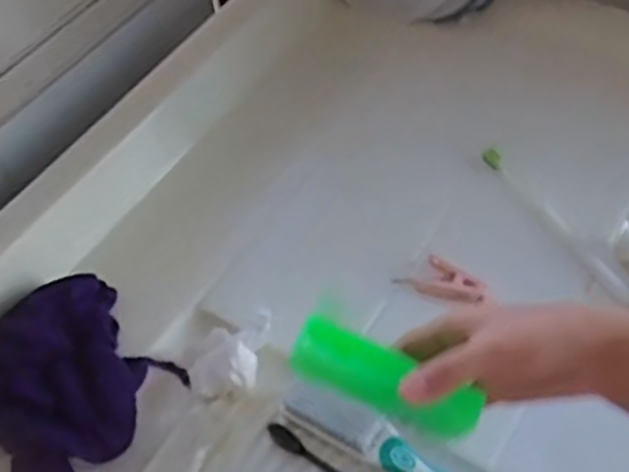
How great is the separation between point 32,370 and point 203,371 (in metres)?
0.12

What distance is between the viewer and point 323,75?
83.6 cm

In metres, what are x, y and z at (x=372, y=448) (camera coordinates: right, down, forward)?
(0.040, 0.147, 0.534)

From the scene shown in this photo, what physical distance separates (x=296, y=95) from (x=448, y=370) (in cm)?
48.5

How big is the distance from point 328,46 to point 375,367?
0.50 meters

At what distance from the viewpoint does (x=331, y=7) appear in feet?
2.71

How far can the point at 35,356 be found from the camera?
1.833 feet

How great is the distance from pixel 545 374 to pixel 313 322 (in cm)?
12.4

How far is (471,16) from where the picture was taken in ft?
2.66

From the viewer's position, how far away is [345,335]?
40.7cm

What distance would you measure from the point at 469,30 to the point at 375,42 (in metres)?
0.10

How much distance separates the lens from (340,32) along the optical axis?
83.3 cm

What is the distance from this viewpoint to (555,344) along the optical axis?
386 millimetres

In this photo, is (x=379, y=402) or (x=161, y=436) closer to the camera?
(x=379, y=402)

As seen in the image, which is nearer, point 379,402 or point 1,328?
point 379,402

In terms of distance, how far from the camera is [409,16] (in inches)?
32.55

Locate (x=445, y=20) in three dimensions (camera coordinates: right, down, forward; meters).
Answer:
(0.140, -0.229, 0.821)

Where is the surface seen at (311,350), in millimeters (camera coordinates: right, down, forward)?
(-2, 62, 419)

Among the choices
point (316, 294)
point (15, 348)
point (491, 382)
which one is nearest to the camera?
point (491, 382)

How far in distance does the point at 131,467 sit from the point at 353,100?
462 millimetres

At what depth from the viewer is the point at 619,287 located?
0.60m

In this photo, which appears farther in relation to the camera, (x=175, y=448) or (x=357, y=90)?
(x=357, y=90)

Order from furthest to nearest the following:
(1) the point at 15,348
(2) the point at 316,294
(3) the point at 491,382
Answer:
1. (2) the point at 316,294
2. (1) the point at 15,348
3. (3) the point at 491,382
